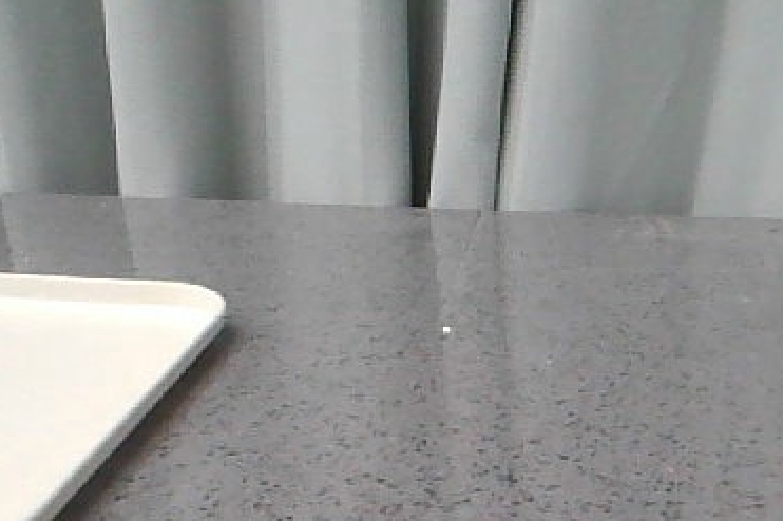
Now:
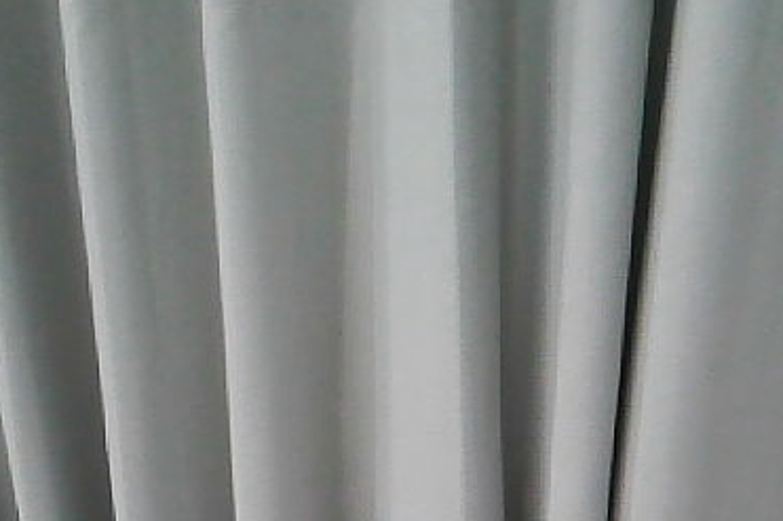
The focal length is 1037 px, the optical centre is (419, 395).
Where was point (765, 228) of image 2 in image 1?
out of view
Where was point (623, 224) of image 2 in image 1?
out of view
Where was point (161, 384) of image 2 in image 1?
out of view
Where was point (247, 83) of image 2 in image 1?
out of view
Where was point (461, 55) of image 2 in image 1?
out of view
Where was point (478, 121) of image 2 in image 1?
out of view
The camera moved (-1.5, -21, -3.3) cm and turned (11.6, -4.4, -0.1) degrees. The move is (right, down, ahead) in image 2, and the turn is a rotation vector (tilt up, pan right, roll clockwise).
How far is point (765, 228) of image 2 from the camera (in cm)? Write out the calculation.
Match in image 1: out of view, so can't triangulate
Depth ≈ 59.5 cm
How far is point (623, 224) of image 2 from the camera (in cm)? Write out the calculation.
Match in image 1: out of view, so can't triangulate
Depth ≈ 59.5 cm
